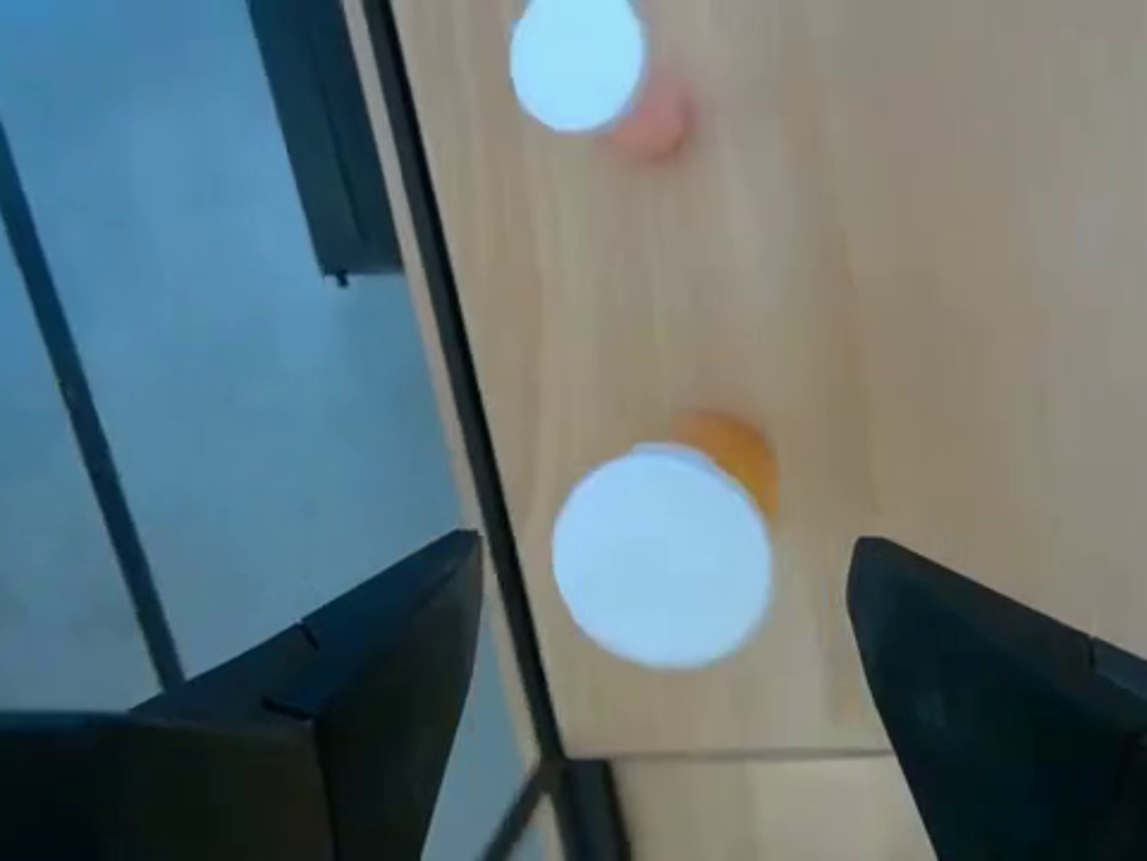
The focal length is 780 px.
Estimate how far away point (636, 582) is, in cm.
15.4
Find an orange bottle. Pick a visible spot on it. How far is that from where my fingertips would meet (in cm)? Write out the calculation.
Where the fingertips would meet: pixel (671, 574), depth ≈ 11.0 cm
Orange bottle: pixel (670, 548), depth ≈ 15.1 cm
Forward = object depth - fingertip depth = 15.1 - 11.0 = 4.1 cm
Right of the fingertips ≈ 0.4 cm
Down from the fingertips ≈ 0.2 cm
Total distance = sqrt(forward^2 + right^2 + down^2) = sqrt(4.1^2 + 0.4^2 + 0.2^2) = 4.1 cm
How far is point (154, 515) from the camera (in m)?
1.437
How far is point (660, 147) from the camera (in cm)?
19.6
